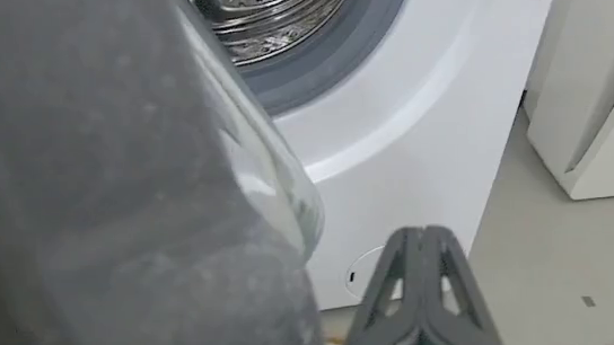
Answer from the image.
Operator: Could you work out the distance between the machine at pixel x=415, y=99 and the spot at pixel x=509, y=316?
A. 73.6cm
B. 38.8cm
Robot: B
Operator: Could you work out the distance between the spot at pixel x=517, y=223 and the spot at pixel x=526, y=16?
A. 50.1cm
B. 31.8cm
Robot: A
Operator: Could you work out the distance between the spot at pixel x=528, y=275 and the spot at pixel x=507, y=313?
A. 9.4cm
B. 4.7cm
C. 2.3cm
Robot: A
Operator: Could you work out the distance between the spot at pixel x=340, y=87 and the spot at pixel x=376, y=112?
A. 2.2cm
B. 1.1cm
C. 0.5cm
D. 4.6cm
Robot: D
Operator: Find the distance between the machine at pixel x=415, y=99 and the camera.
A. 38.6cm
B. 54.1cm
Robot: B
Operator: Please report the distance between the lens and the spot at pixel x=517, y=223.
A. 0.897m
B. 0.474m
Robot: A
